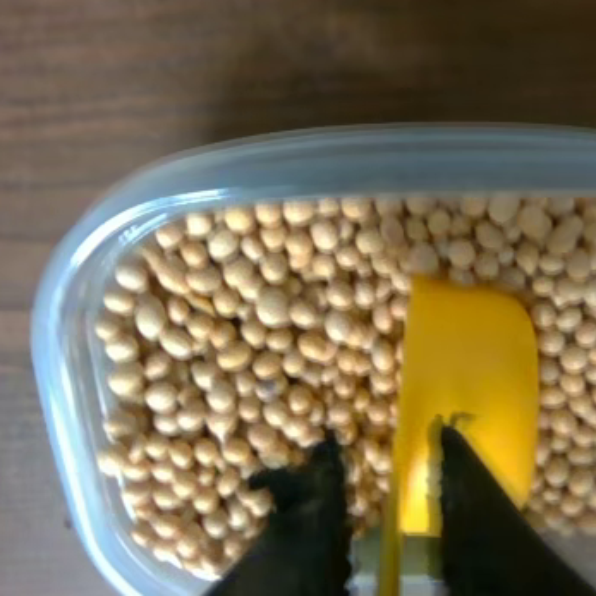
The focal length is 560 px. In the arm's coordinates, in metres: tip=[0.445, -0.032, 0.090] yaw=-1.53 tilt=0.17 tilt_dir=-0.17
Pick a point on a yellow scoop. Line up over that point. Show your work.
Yellow scoop: pixel (469, 340)
Going straight down, the gripper lands at: (368, 378)
Gap right in the picture ≈ 0.022 m
Gap up in the picture ≈ 0.015 m
Picture right, in the arm's axes = (cos(yaw), sin(yaw)) = (cos(-1.53), sin(-1.53)) = (0.041, -0.999)
Picture up, in the arm's axes = (-sin(yaw), cos(yaw)) = (0.999, 0.041)
Move = gap right * picture right + gap up * picture up = 0.022 * (0.041, -0.999) + 0.015 * (0.999, 0.041) = (0.016, -0.021) m
New position = tip + move = (0.445, -0.032) + (0.016, -0.021) = (0.461, -0.053) m
Length of the move = sqrt(0.016^2 + (-0.021)^2) = 0.026 m
Lined up to begin with (within 0.02 m)? 0.026 >= 0.02, so no
